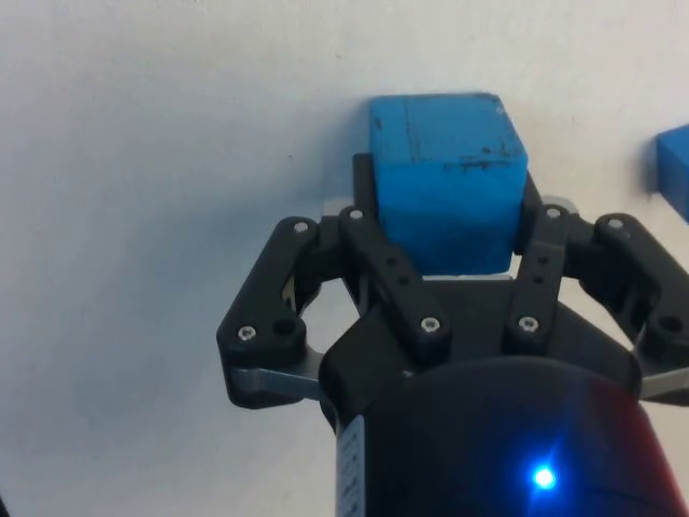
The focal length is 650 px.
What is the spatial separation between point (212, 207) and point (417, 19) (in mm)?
115

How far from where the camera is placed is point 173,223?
291mm

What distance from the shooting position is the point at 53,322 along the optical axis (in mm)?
321

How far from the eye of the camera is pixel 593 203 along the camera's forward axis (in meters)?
0.29

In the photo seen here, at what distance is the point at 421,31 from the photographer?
0.25m

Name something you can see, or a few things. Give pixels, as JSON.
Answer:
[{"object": "large blue block", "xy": [446, 178]}, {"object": "small blue block", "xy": [675, 172]}]

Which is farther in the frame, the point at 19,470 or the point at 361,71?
the point at 19,470

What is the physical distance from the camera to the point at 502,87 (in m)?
0.26

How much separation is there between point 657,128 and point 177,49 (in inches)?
7.71

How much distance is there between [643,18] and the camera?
0.813 ft

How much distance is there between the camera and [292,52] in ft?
0.81

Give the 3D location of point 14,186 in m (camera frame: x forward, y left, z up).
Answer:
(0.276, 0.139, 0.035)

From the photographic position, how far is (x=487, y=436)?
4.26 inches

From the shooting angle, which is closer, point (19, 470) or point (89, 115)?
point (89, 115)

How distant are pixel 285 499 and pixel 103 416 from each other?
127 mm

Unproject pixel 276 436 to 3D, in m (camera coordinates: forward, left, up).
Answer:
(0.380, 0.041, -0.096)

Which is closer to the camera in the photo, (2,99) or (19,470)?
(2,99)

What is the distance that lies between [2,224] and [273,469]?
0.680 ft
